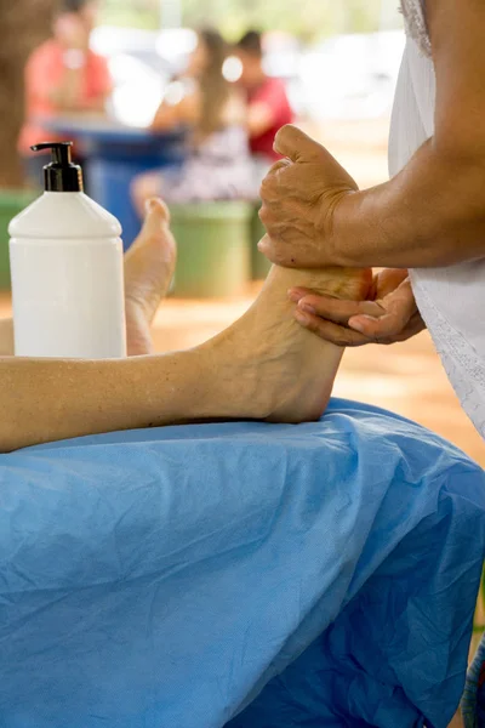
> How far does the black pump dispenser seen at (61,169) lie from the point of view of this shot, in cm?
171.5 centimetres from the camera.
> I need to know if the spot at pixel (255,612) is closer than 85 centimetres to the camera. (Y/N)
N
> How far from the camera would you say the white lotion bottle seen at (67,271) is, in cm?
Its depth is about 168.7 centimetres.
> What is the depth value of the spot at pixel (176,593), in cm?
The camera is 148.8 centimetres from the spot at pixel (176,593).
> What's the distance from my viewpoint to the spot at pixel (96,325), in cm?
About 172.8 centimetres.
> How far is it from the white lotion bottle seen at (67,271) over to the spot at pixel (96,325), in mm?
Somewhere around 80 millimetres.
